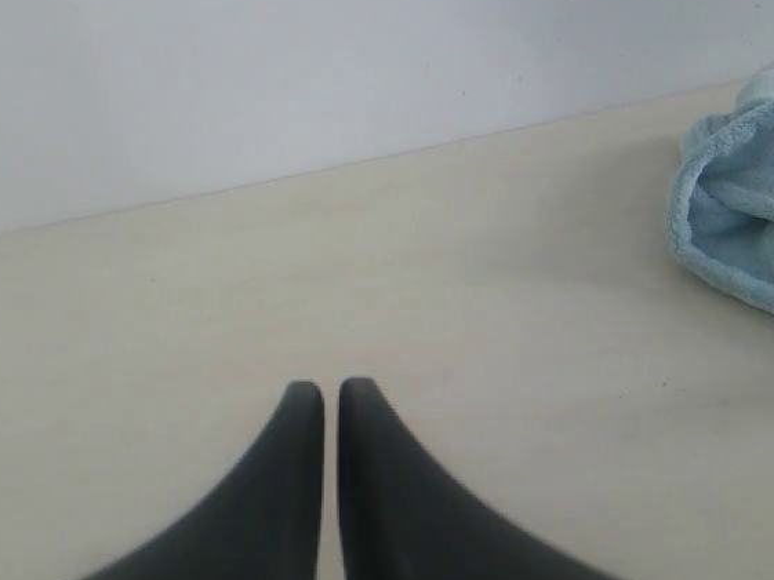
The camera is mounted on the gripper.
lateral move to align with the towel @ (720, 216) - 240 millimetres to the right.
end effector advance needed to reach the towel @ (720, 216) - 310 millimetres.
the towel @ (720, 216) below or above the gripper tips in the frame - Above.
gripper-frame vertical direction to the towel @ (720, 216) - Down.
